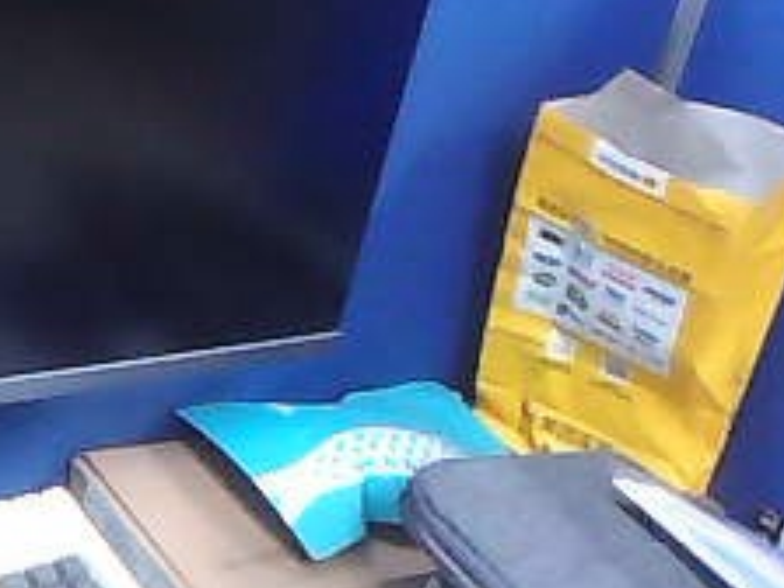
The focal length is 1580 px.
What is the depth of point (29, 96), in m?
0.730
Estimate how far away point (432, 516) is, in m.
0.892
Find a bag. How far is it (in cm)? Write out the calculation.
Location: (663, 208)
Edge pixels: (509, 237), (768, 324)
Size in pixels = √((768 − 509)² + (324 − 237)²) = 273 px
Physical size ≈ 17.3 cm
Depth = focal length × physical size / size in pixels = 1580 × 17.3 / 273 = 100.1 cm
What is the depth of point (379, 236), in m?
1.073
